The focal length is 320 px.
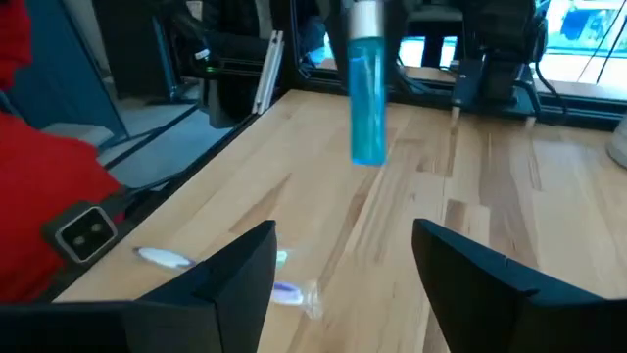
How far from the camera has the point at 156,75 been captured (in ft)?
8.31

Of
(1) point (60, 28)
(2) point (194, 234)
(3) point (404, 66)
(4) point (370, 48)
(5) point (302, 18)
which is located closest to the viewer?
(4) point (370, 48)

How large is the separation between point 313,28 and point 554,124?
1.454 feet

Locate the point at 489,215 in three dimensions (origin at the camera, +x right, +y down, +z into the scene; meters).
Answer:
(0.182, 0.042, 0.338)

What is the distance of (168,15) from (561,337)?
0.77 metres

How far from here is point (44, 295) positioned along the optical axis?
0.939 ft

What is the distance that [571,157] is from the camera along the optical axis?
408mm

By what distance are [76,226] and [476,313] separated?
0.34 metres

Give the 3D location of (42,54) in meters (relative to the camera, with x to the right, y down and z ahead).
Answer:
(-1.445, -0.631, 1.626)

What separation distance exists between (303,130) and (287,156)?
0.07 m

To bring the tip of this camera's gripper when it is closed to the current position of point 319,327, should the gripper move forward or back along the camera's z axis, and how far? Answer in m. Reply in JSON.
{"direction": "forward", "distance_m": 0.144}

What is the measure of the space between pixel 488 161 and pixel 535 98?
0.15 metres

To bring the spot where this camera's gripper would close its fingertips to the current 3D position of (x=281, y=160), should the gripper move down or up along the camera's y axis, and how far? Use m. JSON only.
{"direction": "up", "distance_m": 0.040}

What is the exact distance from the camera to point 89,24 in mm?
2385

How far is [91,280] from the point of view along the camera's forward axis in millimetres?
296

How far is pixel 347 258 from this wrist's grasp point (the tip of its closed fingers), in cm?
20.5

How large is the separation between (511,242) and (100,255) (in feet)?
1.35

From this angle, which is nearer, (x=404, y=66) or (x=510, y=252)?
(x=510, y=252)

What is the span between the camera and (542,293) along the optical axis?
0.06 m

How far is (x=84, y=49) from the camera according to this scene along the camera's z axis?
177.7 cm

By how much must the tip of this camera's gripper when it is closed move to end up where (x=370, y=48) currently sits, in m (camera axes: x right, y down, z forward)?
(0.018, -0.089, 0.067)

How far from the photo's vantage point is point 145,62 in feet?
8.13

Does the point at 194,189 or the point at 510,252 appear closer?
the point at 510,252

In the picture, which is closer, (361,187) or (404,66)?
(361,187)

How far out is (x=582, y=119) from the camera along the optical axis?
0.46m

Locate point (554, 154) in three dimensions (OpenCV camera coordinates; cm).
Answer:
(31.2, -2.8, 41.6)

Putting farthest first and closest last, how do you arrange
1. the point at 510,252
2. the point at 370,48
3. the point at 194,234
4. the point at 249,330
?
the point at 194,234 > the point at 510,252 > the point at 370,48 > the point at 249,330
